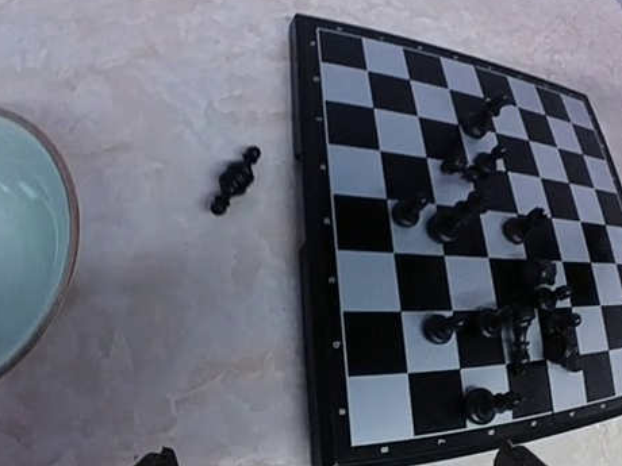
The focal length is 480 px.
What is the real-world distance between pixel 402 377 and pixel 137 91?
8.49 inches

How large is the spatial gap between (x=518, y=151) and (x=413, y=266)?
0.136 metres

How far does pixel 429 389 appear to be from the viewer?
22.4cm

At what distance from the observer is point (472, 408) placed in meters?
0.224

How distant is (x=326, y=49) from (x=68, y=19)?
0.572 feet

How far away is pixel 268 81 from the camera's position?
0.291m

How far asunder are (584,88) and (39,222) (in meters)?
0.483

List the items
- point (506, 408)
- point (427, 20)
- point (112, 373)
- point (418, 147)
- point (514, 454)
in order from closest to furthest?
point (514, 454), point (112, 373), point (506, 408), point (418, 147), point (427, 20)

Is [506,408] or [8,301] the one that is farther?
[506,408]

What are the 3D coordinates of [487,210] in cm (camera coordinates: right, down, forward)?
(10.9, -1.4, 28.2)

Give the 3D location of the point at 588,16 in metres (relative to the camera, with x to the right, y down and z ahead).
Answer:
(0.360, -0.285, 0.507)

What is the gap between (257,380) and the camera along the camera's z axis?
0.219m

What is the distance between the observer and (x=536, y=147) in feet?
1.063

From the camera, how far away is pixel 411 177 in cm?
27.4

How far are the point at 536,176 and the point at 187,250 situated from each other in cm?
23.9

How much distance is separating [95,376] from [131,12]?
23.0 cm

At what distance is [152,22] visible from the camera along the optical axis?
0.284m

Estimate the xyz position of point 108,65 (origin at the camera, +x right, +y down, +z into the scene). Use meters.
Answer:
(-0.123, -0.102, 0.262)

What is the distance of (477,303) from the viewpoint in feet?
0.831

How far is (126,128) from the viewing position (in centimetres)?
24.9

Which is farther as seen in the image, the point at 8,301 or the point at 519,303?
the point at 519,303

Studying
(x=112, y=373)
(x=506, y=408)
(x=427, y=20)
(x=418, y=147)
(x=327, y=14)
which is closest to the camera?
(x=112, y=373)

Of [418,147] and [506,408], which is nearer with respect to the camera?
[506,408]
